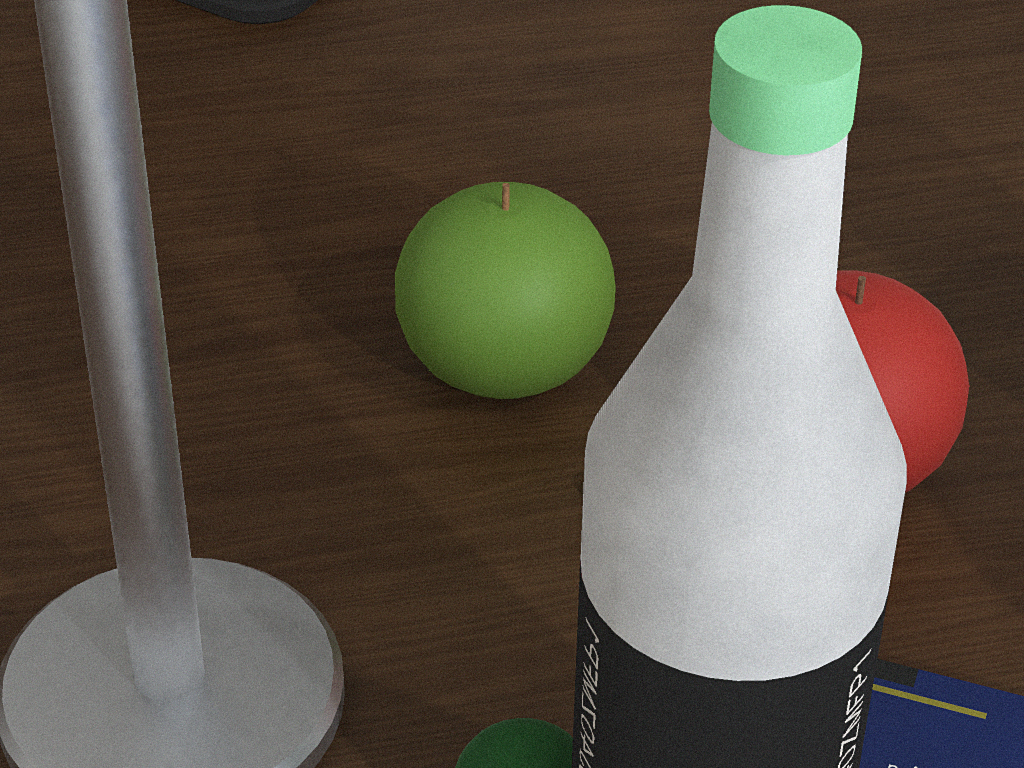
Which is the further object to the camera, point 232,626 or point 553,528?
point 553,528

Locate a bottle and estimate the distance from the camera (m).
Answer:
(745, 453), 0.508 m

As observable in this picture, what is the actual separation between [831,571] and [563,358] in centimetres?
29.6

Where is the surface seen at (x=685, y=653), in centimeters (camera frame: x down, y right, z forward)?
(6.3, 4.1, 53.8)

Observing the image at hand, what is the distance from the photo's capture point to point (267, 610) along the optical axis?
742 millimetres

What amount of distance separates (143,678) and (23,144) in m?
0.329

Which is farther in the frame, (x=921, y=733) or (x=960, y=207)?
(x=960, y=207)

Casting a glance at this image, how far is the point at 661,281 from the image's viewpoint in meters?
0.895

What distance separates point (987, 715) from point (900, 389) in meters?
0.122

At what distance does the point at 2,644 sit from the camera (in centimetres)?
74.8

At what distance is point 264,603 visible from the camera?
74.4 cm

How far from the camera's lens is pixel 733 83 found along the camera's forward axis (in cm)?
46.5

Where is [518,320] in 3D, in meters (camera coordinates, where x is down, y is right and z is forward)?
(-0.022, 0.002, 0.793)

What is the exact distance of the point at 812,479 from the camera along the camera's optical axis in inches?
20.15

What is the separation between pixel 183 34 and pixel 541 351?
0.310 m

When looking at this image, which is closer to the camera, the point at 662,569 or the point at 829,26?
the point at 829,26

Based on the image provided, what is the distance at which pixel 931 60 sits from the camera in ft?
3.331

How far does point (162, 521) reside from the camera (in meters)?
0.664
